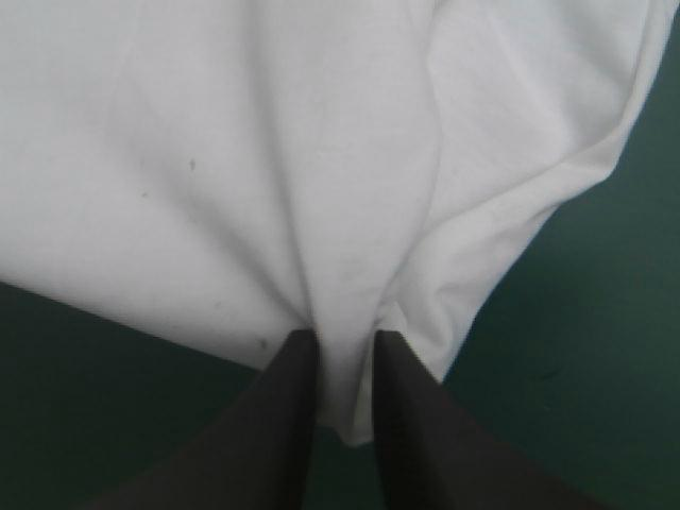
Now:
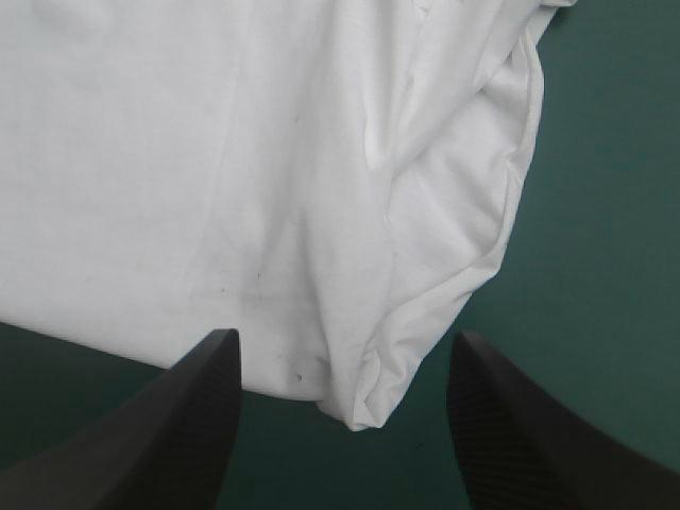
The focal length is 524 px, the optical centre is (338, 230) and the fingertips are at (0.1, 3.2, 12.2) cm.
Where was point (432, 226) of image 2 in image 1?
[504, 92]
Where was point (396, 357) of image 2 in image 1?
[433, 310]
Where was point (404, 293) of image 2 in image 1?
[449, 204]
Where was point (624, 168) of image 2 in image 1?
out of view
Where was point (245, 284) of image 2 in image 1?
[173, 181]
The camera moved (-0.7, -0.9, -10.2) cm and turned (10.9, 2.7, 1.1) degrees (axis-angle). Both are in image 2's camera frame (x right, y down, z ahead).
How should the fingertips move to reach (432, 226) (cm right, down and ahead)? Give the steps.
In image 1: (504, 92)
Lens distortion: small
Corrected for the turn = (504, 92) rotated by (-10.9, -2.7, -1.1) degrees = (471, 193)
Disparity in x = 471 − 432 = 39 px
Pixels from centre = 471 − 338 = 133 px
Depth = (focal length × move right − pixels from centre × move ahead) ÷ disparity = (524 × (-0.7) − 133 × (-10.2)) ÷ 39 = (-366.8 − (-1356.6)) ÷ 39 = 989.8 ÷ 39 = 25.4 cm
Right of the camera = (x − centre x) × depth ÷ focal length = (432 − 338) × 25.4 ÷ 524 = 4.6 cm
Down from the camera = (y − centre y) × depth ÷ focal length = (226 − 230) × 25.4 ÷ 524 = -0.2 cm
From the fingertips = (right, down, depth) − fingertips = (4.6, -0.2, 25.4) − (0.1, 3.2, 12.2) = (4.5, -3.4, 13.2) cm
Between the fingers? no
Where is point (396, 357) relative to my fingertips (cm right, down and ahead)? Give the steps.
In image 1: (433, 310)
Lens distortion: small
Corrected for the turn = (433, 310) rotated by (-10.9, -2.7, -1.1) degrees = (414, 414)
Disparity in y = 414 − 357 = 57 px
Pixels from centre = 414 − 230 = 184 px
Depth = (focal length × move down − pixels from centre × move ahead) ÷ disparity = (524 × (-0.9) − 184 × (-10.2)) ÷ 57 = (-471.6 − (-1876.8)) ÷ 57 = 1405.2 ÷ 57 = 24.7 cm
Right of the camera = (x − centre x) × depth ÷ focal length = (396 − 338) × 24.7 ÷ 524 = 2.7 cm
Down from the camera = (y − centre y) × depth ÷ focal length = (357 − 230) × 24.7 ÷ 524 = 6.0 cm
From the fingertips = (right, down, depth) − fingertips = (2.7, 6.0, 24.7) − (0.1, 3.2, 12.2) = (2.6, 2.8, 12.5) cm
Between the fingers? no
